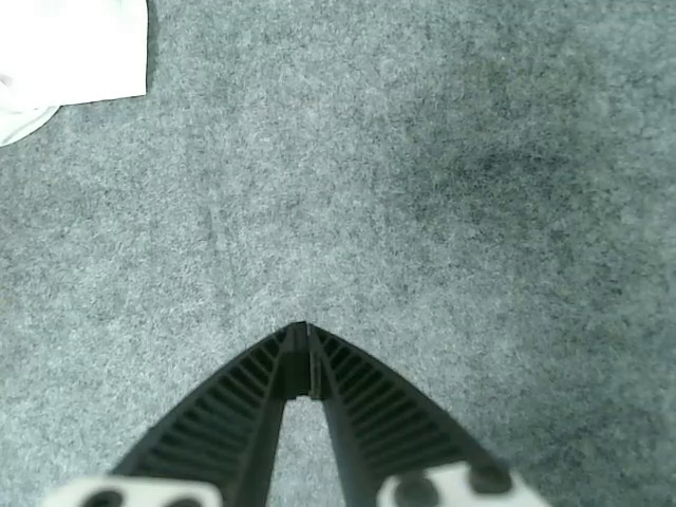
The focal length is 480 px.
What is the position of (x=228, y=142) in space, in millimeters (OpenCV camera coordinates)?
(-52, -54, 229)

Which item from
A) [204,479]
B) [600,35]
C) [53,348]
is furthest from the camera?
[53,348]

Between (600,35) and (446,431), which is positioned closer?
(446,431)

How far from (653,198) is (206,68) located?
21.1 cm

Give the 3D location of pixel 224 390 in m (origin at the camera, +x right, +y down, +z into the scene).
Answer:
(-0.024, 0.030, 0.104)

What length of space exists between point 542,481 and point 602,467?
0.089 ft

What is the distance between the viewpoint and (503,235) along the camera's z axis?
217mm

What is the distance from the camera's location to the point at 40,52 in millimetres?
222

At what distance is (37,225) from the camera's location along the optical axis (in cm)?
24.6

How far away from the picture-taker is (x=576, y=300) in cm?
21.3

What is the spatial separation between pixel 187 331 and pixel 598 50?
228mm

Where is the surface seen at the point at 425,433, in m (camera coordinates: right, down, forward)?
(0.016, 0.033, 0.089)

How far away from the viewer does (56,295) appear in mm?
246

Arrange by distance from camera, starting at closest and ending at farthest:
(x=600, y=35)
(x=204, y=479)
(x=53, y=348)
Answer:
(x=204, y=479)
(x=600, y=35)
(x=53, y=348)

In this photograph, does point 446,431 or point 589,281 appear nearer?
point 446,431

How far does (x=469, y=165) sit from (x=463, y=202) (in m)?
0.017

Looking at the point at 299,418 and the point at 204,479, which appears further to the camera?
the point at 299,418

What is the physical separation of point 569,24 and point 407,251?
12.1 centimetres

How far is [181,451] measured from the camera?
0.280 ft

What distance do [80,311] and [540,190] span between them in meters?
0.231

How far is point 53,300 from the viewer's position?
0.809 feet

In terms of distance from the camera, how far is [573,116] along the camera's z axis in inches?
8.27

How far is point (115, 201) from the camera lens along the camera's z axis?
23.9 cm
